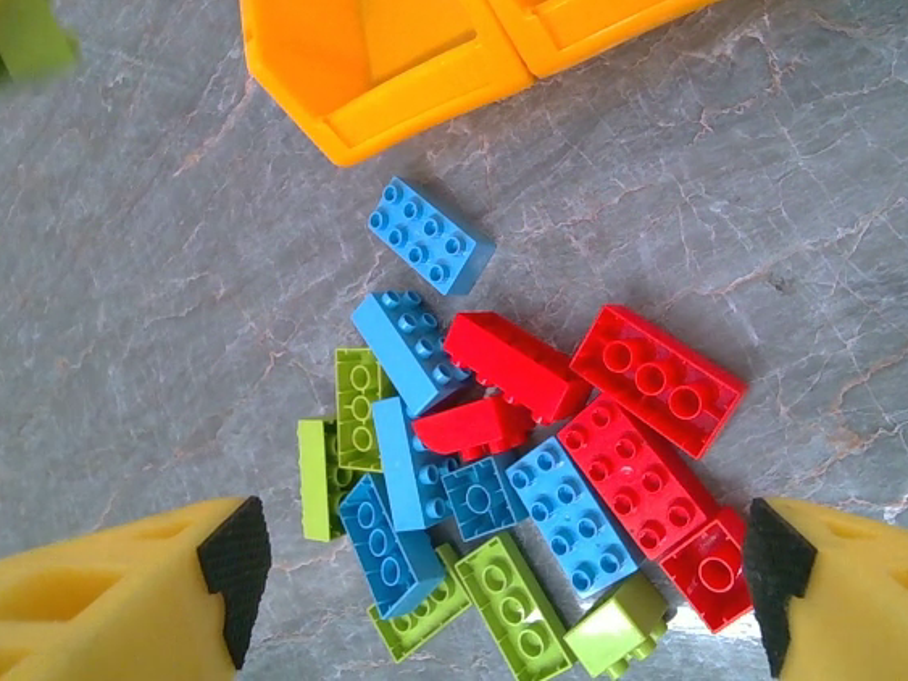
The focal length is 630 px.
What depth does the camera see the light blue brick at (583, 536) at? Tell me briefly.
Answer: Depth: 26.3 centimetres.
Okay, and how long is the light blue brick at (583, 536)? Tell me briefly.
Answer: Best guess, 6.3 centimetres.
